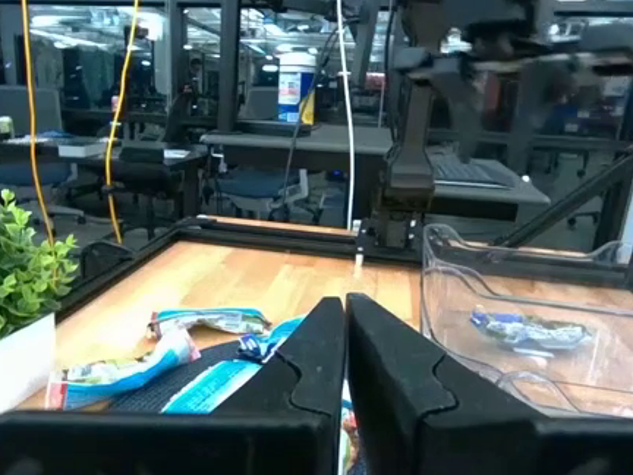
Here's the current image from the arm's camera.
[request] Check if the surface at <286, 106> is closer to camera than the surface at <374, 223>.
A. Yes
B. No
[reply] B.
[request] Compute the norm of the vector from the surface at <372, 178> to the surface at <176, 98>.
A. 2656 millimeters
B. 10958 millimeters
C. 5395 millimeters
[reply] A.
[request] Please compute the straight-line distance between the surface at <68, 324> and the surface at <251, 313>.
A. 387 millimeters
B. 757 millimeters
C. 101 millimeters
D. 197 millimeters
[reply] D.
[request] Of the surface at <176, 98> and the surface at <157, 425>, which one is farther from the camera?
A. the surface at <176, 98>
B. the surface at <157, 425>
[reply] A.
